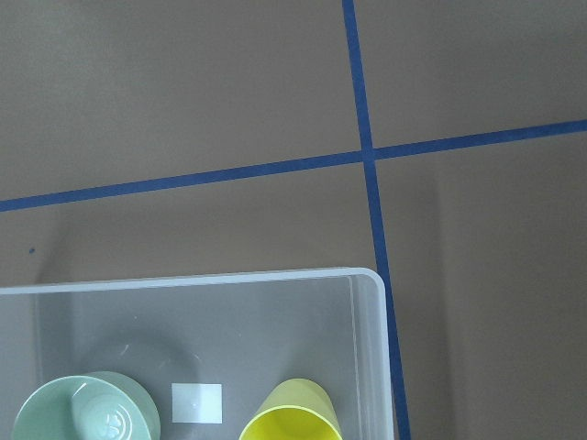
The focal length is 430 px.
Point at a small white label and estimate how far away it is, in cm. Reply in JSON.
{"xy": [198, 402], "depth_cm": 37.8}
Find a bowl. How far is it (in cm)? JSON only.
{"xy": [88, 412], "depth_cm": 38.5}
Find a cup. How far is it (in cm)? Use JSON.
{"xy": [291, 423], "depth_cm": 36.3}
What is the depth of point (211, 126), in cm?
37.6
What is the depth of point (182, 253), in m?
0.378
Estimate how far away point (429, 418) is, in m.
0.361
